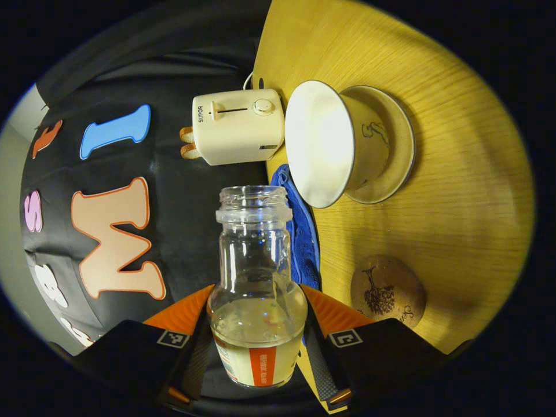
<question>Using depth, how far is the spot at pixel (112, 198) from the spot at pixel (131, 129), in cm?</question>
<answer>23.9</answer>
<question>Of the spot at pixel (279, 328) and the spot at pixel (175, 175), which has the smaller depth?</question>
<answer>spot at pixel (279, 328)</answer>
<question>So how far away from us is the spot at pixel (131, 129) in this picture, in cm?</question>
<answer>36.4</answer>
<question>What distance is there between the spot at pixel (201, 337) and the spot at pixel (183, 329), in cm?</question>
<answer>1.0</answer>
<question>What distance is there between the spot at pixel (198, 306) and the spot at pixel (279, 328), in cm?</question>
<answer>5.0</answer>
<question>Distance of the spot at pixel (112, 198) from the lens, in cm?</question>
<answer>33.6</answer>
<question>How far into the scene is the spot at pixel (198, 306), counting from the camera, in cm?</question>
<answer>8.9</answer>
